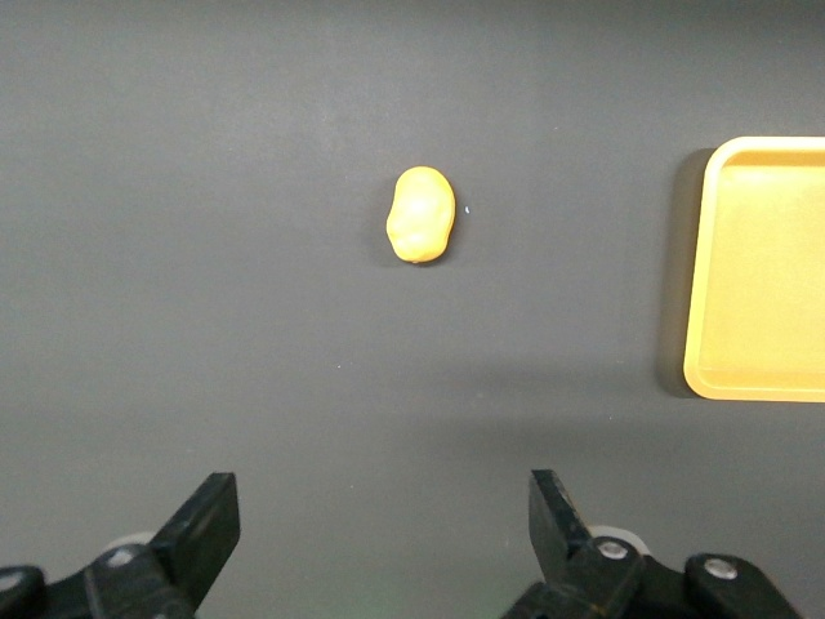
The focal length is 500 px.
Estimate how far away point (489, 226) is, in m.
0.529
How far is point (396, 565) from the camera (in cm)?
60.4
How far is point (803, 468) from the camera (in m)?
0.559
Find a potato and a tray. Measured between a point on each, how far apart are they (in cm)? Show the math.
Potato: at (420, 216), depth ≈ 48.2 cm
Tray: at (704, 257), depth ≈ 49.6 cm
Difference in the image plane ≈ 28.6 cm
Depth difference = 49.6 - 48.2 = 1.4 cm
Distance = sqrt(difference in the image plane^2 + depth difference^2) = sqrt(28.6^2 + 1.4^2) = 28.6 cm
